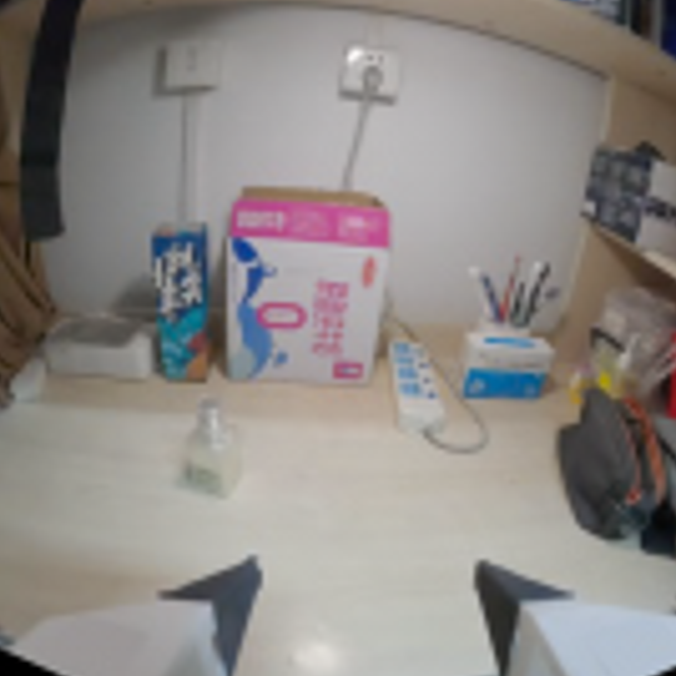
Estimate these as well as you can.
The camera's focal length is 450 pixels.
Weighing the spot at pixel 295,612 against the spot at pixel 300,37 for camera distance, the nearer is the spot at pixel 295,612.
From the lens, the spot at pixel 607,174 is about 58.4 cm away.
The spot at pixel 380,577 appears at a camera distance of 39.0 cm.
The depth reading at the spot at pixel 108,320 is 69.3 cm.
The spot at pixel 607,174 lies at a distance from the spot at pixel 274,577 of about 73.9 cm.
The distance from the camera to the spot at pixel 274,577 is 38.0 cm.
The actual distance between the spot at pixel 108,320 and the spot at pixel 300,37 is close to 57.3 cm.
